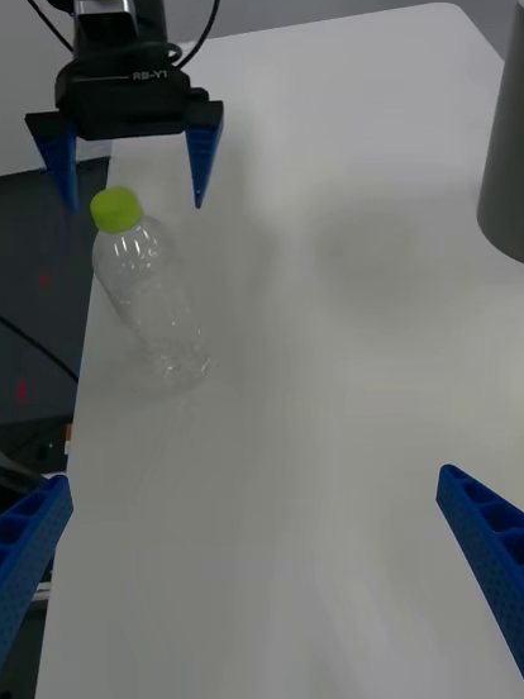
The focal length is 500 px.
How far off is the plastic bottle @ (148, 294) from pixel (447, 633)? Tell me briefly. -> Somewhere around 30.0 centimeters.
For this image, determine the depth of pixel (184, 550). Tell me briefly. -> Depth: 36.0 centimeters.
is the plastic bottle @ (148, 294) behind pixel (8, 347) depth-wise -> no
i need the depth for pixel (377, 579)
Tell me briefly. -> About 34.5 centimeters from the camera.
